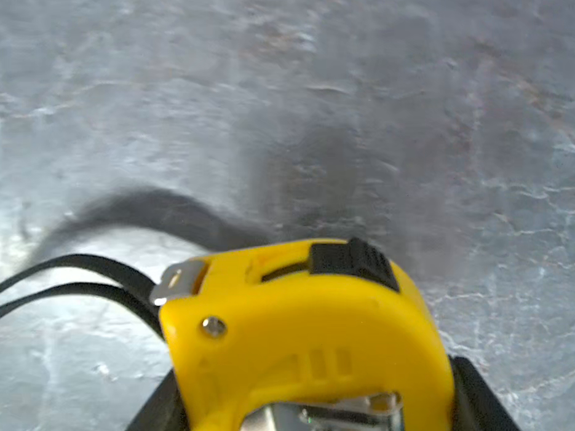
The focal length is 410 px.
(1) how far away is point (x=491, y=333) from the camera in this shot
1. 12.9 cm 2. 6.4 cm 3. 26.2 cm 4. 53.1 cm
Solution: 1
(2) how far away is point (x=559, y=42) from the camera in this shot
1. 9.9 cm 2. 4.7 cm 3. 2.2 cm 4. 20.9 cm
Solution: 1
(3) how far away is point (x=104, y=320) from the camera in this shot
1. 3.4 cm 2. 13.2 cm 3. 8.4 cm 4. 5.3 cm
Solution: 2
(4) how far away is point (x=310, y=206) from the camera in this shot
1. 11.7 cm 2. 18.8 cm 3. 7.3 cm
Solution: 1
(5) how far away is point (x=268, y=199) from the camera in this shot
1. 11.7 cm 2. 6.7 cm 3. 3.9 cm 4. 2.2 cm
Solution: 1
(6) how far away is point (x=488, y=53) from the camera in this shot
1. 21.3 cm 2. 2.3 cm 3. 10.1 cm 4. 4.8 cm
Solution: 3
